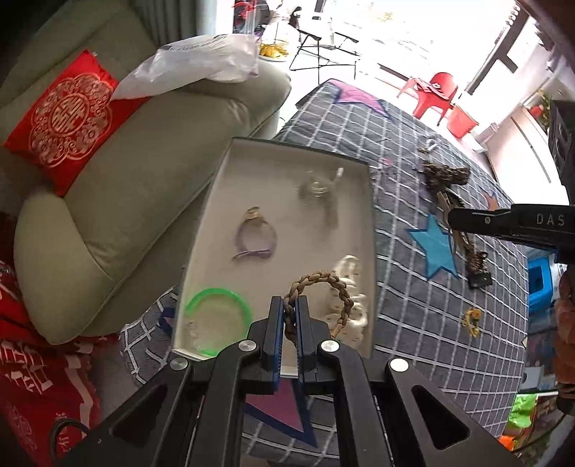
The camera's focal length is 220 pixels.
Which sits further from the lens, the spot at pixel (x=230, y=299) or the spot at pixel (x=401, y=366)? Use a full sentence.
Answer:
Of the spot at pixel (x=401, y=366) and the spot at pixel (x=230, y=299), the more distant from the viewpoint is the spot at pixel (x=230, y=299).
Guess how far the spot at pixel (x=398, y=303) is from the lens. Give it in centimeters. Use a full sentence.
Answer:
Along the camera's viewing axis, the spot at pixel (x=398, y=303) is 26.5 cm out.
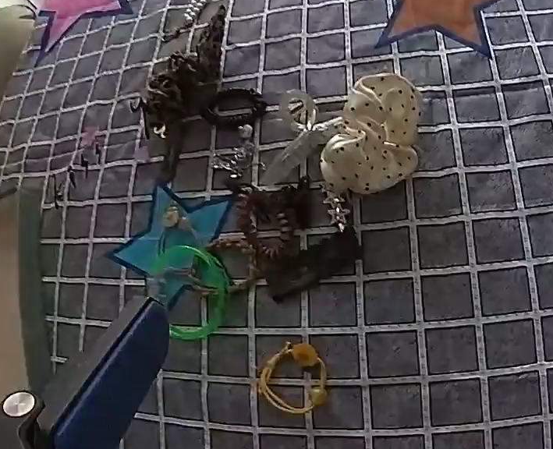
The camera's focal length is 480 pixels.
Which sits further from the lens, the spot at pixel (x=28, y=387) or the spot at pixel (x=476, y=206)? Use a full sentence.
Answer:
Of the spot at pixel (x=476, y=206) and the spot at pixel (x=28, y=387), the more distant from the viewpoint is the spot at pixel (x=28, y=387).
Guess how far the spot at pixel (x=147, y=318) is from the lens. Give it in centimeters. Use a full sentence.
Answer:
Along the camera's viewing axis, the spot at pixel (x=147, y=318) is 10.7 cm out.
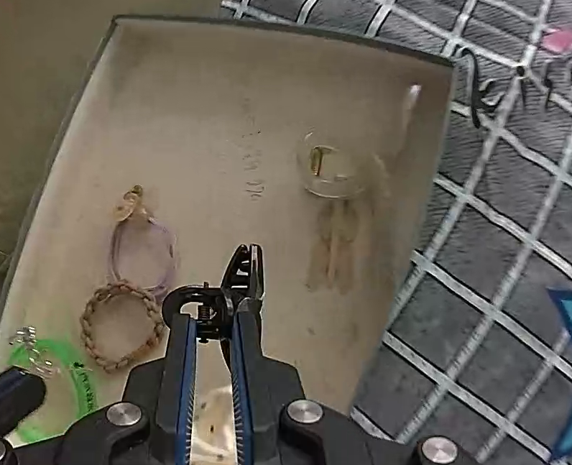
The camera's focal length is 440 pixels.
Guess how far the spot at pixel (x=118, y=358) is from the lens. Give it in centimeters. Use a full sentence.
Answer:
Along the camera's viewing axis, the spot at pixel (x=118, y=358) is 23.2 cm out.
